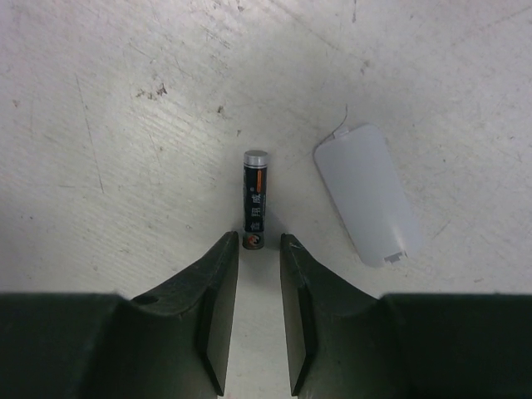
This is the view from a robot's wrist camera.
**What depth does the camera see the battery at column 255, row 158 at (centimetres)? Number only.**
12.9

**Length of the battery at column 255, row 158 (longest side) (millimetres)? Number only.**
44

